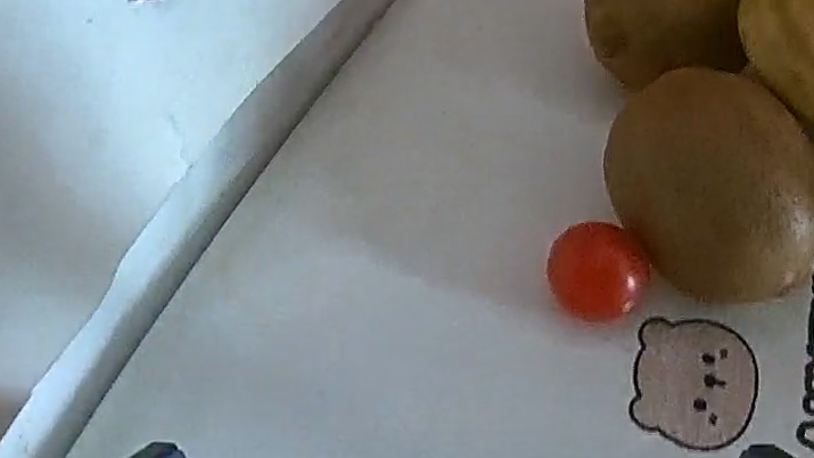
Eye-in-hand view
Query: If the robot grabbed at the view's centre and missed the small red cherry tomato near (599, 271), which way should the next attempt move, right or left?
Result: right
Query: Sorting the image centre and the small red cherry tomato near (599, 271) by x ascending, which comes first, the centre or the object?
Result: the centre
